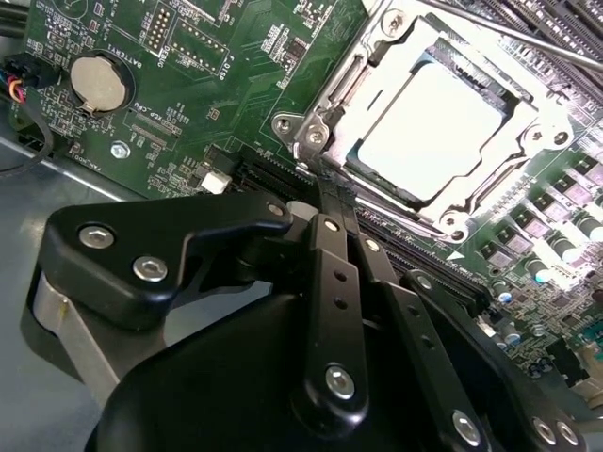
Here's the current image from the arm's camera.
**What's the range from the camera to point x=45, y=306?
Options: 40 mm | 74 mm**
74 mm

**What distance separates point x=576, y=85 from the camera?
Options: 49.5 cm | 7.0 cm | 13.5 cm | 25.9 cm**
13.5 cm

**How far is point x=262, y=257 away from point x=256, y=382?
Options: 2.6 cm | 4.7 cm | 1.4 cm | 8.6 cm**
4.7 cm

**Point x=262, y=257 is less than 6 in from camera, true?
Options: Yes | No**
Yes

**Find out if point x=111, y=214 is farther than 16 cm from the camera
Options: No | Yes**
No

